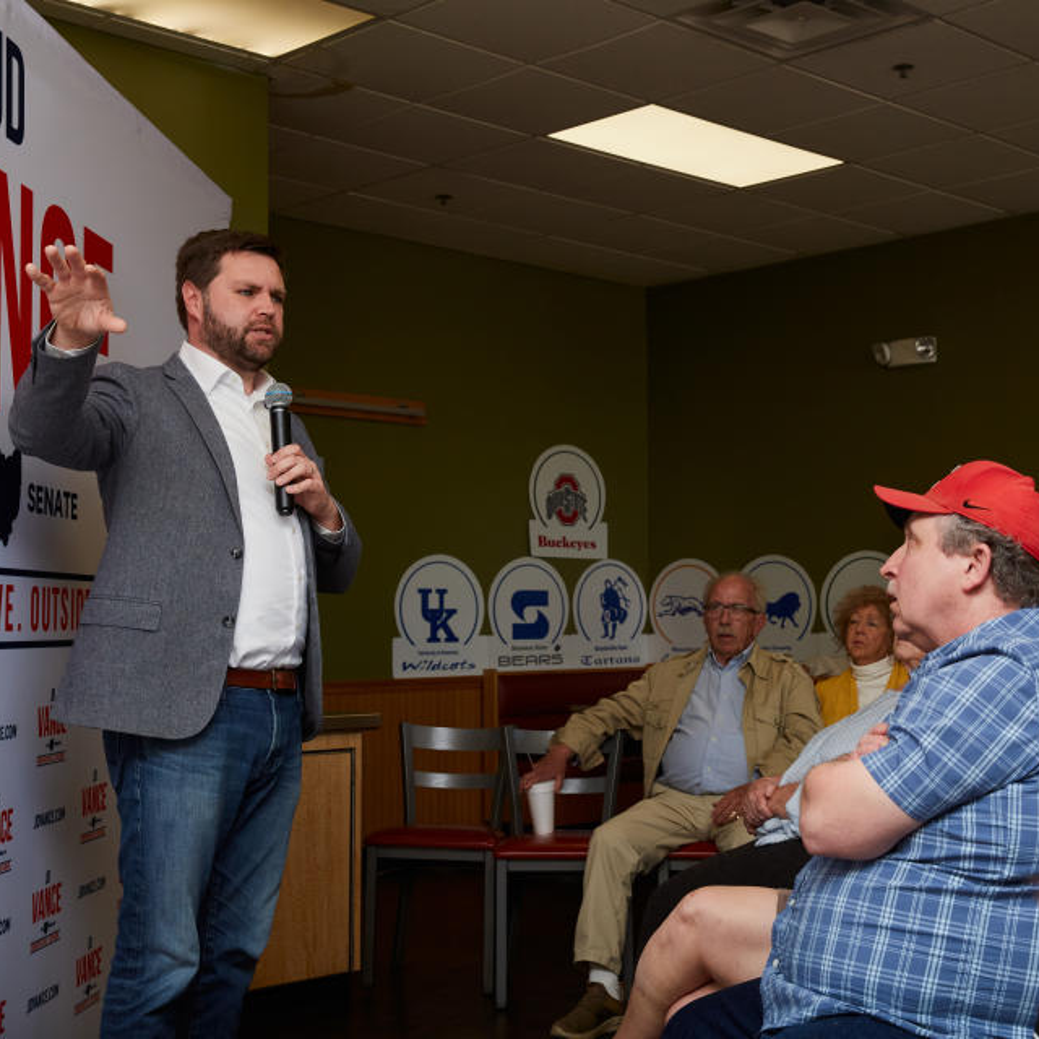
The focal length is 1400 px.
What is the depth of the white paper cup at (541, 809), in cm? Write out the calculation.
Edges: (541, 781), (541, 838)
Real size ≈ 18.9 cm
Size in the image = 838 − 781 = 57 px
Distance = focal length × real size ÷ size in the image = 1400 × 18.9 ÷ 57 = 464.2 cm
